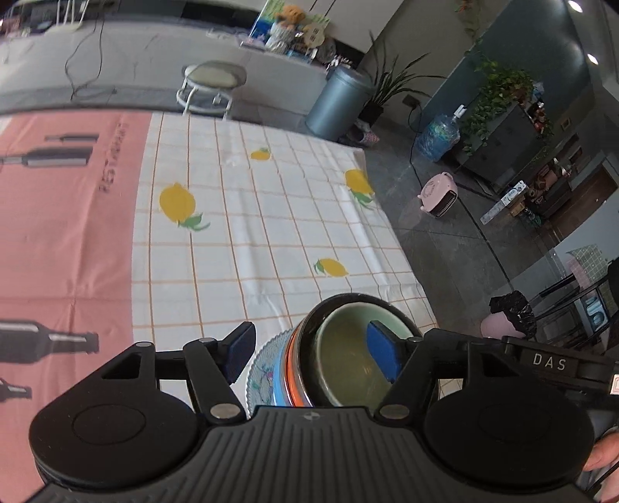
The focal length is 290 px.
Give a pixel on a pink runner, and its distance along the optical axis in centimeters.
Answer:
[65, 239], 22.2 centimeters

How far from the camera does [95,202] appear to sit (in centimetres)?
26.2

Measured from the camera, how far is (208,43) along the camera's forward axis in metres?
0.988

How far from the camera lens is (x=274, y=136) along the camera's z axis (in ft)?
1.647

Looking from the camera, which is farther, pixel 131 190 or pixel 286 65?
pixel 286 65

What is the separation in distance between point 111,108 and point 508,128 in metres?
2.867

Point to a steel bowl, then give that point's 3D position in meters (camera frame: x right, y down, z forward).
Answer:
[309, 328], at (0.000, 0.046, 0.187)

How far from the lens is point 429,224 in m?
1.457

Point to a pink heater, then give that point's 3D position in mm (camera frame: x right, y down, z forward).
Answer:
(438, 193), at (692, -351, 1427)

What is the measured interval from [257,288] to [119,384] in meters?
0.245

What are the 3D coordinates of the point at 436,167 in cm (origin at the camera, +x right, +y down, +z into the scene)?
(103.2, -73.7, 211.8)

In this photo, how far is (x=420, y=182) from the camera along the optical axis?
1736mm

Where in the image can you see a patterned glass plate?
[259, 368]

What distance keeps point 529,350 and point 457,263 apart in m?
1.417

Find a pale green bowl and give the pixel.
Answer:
(349, 358)

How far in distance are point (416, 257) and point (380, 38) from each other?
1378mm

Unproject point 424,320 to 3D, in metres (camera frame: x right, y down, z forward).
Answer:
(0.171, 0.093, 0.405)

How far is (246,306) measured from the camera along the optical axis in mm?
290

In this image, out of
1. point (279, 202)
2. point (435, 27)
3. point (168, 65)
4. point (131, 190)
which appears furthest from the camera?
point (435, 27)

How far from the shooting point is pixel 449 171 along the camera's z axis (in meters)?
2.244

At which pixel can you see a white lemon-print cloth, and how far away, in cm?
(271,217), 37.8 cm

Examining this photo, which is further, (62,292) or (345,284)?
(345,284)

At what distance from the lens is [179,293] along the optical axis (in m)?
0.262
